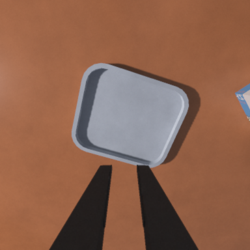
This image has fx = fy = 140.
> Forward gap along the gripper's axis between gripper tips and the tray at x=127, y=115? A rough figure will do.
Close to 5 inches.
